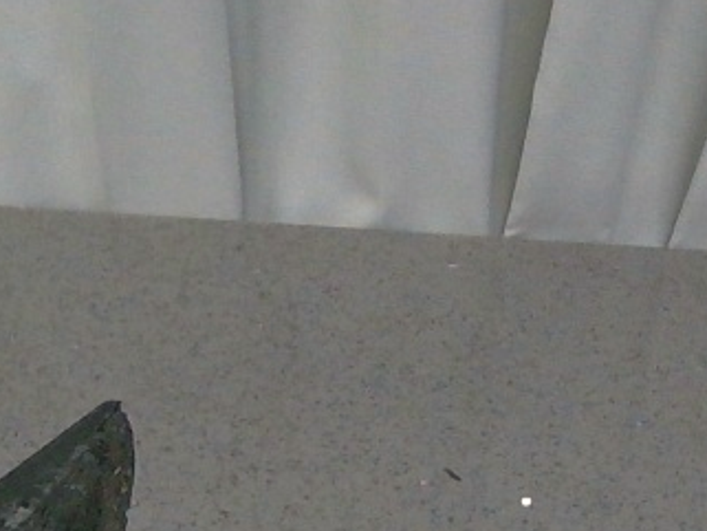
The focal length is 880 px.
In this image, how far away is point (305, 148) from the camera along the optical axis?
25.64 inches

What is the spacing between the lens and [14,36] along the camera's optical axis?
0.61m

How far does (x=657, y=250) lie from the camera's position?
0.66m

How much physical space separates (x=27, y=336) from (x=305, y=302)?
0.571ft

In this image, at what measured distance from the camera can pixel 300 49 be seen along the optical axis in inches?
23.99

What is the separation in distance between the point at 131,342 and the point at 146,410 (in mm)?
65

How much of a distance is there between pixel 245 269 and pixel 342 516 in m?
0.23

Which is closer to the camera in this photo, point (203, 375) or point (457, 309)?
point (203, 375)

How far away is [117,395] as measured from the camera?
0.51 m

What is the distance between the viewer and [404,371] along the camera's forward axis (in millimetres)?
533

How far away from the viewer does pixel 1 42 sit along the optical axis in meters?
0.61

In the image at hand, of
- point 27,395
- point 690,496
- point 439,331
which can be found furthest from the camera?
point 439,331

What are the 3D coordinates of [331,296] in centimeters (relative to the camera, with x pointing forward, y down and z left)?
(59.7, 2.1, 1.4)

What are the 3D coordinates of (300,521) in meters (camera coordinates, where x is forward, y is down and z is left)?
(0.435, 0.126, 0.026)

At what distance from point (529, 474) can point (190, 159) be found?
0.34m

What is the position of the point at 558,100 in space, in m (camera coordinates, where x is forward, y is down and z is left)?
(0.597, -0.113, -0.141)

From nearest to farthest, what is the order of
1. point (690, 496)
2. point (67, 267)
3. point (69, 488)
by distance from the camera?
point (69, 488), point (690, 496), point (67, 267)

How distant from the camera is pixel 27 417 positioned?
49.4 centimetres

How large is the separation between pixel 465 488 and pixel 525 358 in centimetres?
12.0

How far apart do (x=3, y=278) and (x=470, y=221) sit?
0.33 meters

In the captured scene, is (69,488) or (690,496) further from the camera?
(690,496)

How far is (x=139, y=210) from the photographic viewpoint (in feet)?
2.23

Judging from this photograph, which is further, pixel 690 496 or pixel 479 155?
pixel 479 155
